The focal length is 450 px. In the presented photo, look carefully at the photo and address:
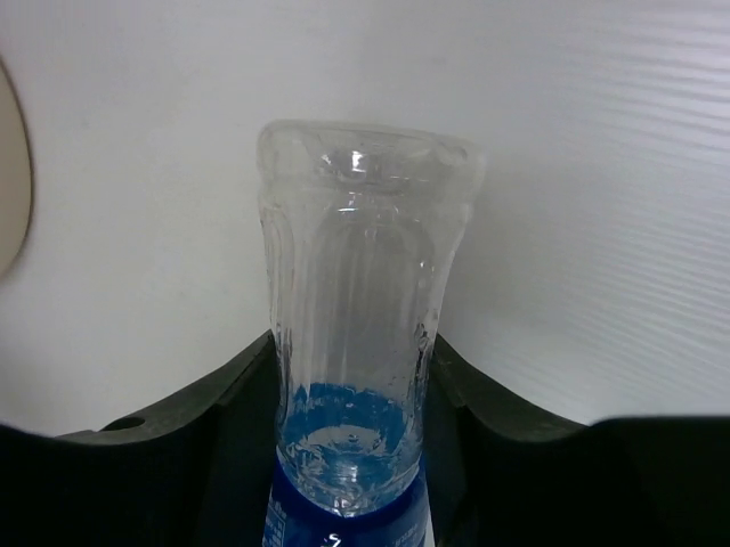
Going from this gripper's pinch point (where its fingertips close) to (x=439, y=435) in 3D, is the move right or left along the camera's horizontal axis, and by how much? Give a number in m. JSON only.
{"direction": "right", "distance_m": 0.021}

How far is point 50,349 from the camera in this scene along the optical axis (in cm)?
32.1

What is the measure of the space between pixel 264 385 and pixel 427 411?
0.136 feet

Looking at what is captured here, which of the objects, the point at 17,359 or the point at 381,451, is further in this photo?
the point at 17,359

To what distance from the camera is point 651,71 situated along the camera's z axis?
0.13 metres

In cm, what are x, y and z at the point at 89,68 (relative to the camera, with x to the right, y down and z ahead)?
(-15.1, -11.3, 24.2)

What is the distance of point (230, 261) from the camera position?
22.5 centimetres

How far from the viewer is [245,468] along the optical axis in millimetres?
96

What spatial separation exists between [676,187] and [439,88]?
84 mm

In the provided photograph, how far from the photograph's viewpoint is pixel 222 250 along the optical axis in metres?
0.23

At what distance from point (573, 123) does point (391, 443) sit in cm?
11.5

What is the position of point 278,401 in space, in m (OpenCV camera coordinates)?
(-0.025, 0.036, 0.129)

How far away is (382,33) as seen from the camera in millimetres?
167

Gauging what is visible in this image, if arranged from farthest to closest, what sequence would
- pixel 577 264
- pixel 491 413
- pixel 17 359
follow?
pixel 17 359
pixel 577 264
pixel 491 413

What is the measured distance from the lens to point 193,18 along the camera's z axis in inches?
8.04

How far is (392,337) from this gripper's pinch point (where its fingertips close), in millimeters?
15

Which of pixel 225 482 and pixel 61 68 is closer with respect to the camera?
pixel 225 482

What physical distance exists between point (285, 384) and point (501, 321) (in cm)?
8.7

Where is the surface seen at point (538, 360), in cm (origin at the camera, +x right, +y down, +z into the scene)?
(6.4, 3.1, 16.7)

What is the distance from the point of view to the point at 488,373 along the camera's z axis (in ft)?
0.58

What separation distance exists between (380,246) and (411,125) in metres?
0.05

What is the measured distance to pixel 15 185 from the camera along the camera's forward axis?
282 mm

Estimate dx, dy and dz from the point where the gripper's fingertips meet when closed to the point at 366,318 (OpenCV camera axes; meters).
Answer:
(0.005, -0.005, 0.003)

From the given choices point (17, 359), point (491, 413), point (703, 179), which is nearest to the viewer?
point (491, 413)

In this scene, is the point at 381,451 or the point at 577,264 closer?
the point at 381,451

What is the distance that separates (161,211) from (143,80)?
2.60 inches

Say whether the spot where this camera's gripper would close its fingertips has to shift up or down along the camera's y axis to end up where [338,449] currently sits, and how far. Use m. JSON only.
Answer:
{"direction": "down", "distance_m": 0.023}
